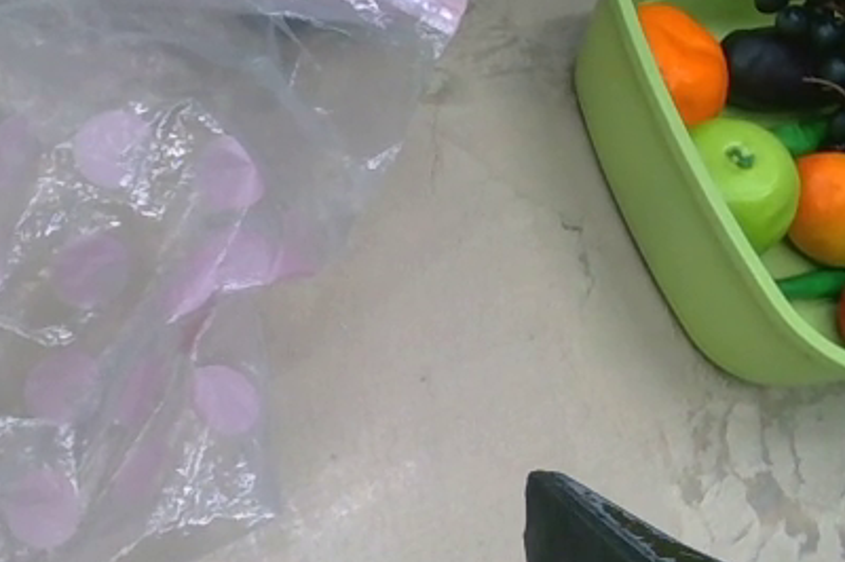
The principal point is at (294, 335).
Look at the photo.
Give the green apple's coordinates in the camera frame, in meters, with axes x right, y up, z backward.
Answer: 0.224, 0.088, -0.449
